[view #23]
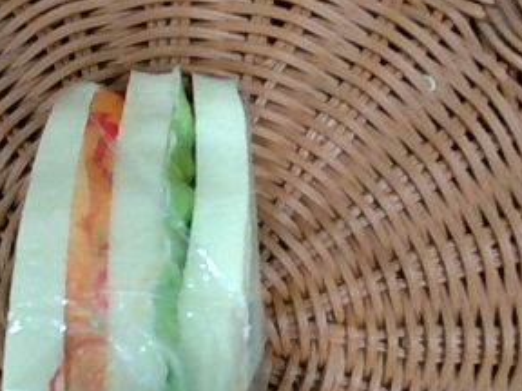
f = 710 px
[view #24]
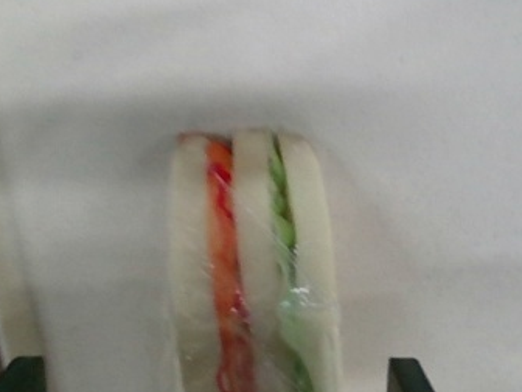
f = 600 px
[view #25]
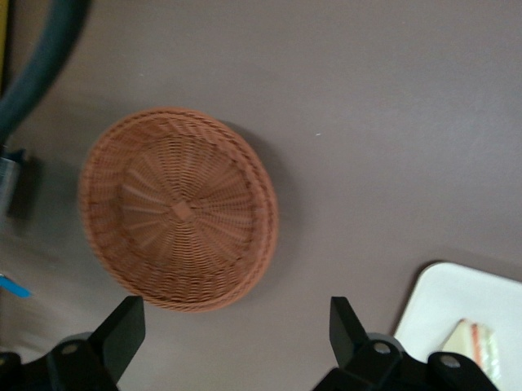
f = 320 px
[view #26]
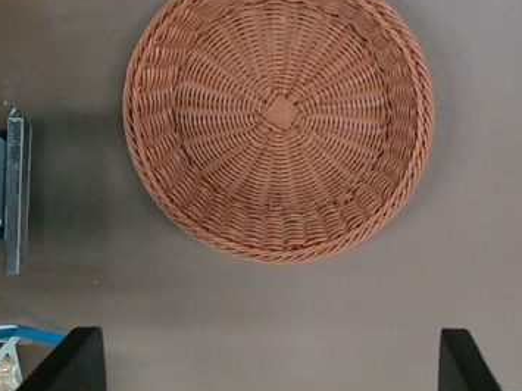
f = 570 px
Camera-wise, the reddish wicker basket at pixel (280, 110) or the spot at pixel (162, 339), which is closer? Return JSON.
{"answer": "reddish wicker basket at pixel (280, 110)"}
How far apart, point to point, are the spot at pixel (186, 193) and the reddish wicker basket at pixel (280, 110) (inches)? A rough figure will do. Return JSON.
{"answer_in": 5}
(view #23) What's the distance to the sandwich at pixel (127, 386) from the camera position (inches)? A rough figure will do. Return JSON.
{"answer_in": 5}
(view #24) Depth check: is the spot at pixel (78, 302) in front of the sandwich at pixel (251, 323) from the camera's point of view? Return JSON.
{"answer": false}
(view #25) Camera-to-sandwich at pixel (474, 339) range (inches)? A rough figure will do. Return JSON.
{"answer_in": 17}
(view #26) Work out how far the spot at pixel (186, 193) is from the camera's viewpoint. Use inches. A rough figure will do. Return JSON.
{"answer_in": 23}
